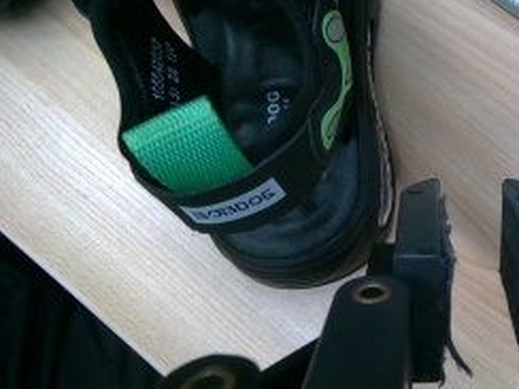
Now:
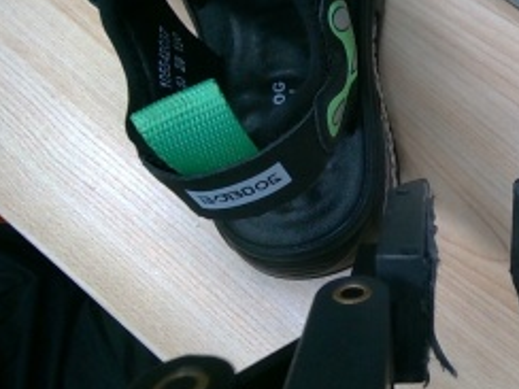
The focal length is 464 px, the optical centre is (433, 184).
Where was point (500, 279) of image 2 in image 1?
[496, 287]
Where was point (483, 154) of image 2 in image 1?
[479, 162]
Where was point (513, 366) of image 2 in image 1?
[509, 374]
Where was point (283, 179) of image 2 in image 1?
[277, 194]
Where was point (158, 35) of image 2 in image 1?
[151, 46]
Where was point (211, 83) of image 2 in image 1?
[203, 101]
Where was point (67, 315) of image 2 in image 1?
[61, 321]
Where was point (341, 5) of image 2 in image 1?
[335, 15]
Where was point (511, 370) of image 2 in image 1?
[506, 379]
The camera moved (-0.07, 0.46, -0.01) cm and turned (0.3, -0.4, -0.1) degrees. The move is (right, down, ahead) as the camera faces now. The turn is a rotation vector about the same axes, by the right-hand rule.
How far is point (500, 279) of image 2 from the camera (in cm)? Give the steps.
Match in image 1: (496, 287)
Lens distortion: small
Corrected for the turn = (496, 287) rotated by (-0.3, 0.4, 0.1) degrees = (499, 290)
Parallax in y = 290 - 279 = 11 px
Pixels from centre = 290 - 184 = 106 px
Depth = (focal length * move down - pixels from centre * move ahead) / parallax = (464 * 0.46 - 106 * (-0.01)) / 11 = (213.44 - (-1.06)) / 11 = 214.5 / 11 = 19.5 cm
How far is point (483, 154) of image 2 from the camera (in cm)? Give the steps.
Match in image 1: (479, 162)
Lens distortion: small
Corrected for the turn = (479, 162) rotated by (-0.3, 0.4, 0.1) degrees = (482, 165)
Parallax in y = 165 - 154 = 11 px
Pixels from centre = 165 - 184 = -19 px
Depth = (focal length * move down - pixels from centre * move ahead) / parallax = (464 * 0.46 - (-19) * (-0.01)) / 11 = (213.44 - 0.19) / 11 = 213.25 / 11 = 19.4 cm
